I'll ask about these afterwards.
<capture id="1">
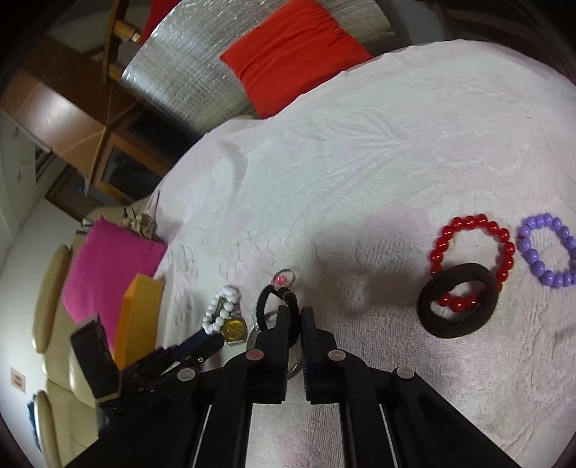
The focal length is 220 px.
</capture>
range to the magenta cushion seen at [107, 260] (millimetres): 497
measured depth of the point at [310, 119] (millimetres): 322
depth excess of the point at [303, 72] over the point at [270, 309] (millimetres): 280
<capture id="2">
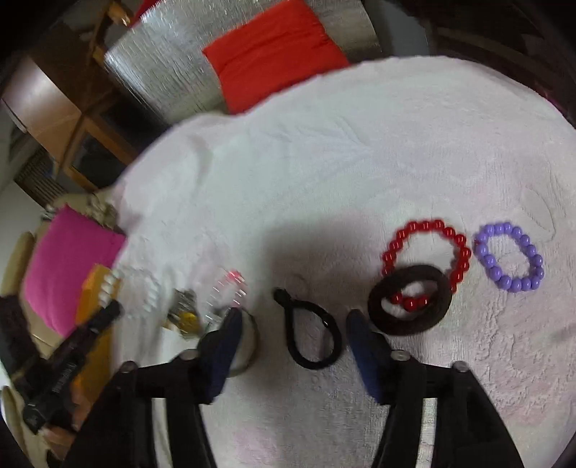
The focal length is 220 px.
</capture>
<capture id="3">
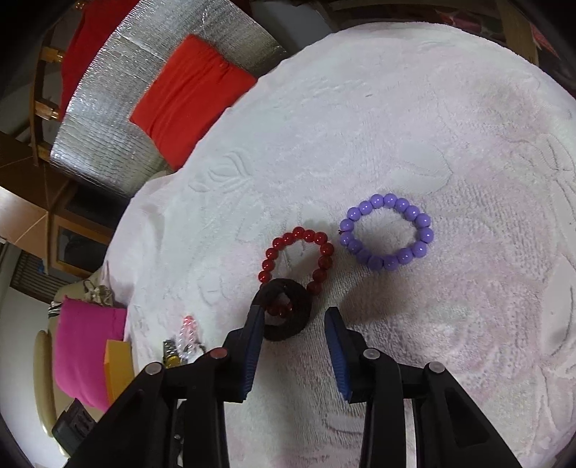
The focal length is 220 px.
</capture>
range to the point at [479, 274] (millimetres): 87
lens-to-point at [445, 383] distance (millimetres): 53
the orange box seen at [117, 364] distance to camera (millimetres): 334
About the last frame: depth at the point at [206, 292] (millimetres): 220
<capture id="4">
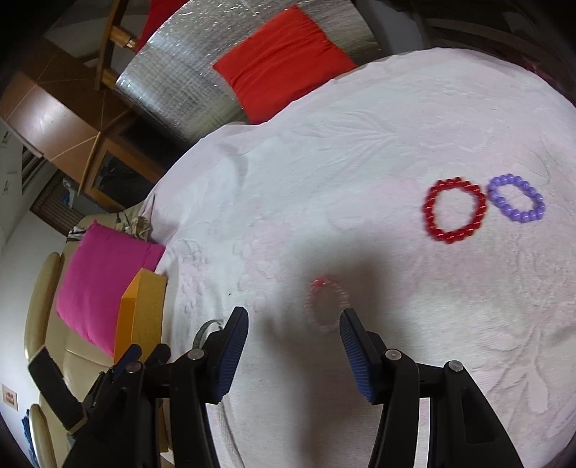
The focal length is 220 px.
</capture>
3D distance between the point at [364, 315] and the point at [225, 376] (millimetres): 120
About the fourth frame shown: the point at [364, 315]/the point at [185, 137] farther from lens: point at [185, 137]
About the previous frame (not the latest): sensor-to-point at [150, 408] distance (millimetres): 43
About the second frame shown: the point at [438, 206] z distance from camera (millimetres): 134
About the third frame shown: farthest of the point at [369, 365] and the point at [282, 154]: point at [282, 154]
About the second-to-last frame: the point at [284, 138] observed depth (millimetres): 224
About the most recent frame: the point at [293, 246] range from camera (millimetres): 238
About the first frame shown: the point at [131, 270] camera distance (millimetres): 510
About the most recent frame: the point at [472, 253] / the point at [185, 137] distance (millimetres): 1156
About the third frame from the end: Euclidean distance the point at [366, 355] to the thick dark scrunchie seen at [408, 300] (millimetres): 52
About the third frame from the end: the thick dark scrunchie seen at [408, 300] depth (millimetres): 114
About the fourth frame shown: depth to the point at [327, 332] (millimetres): 173
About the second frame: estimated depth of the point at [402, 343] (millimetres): 110
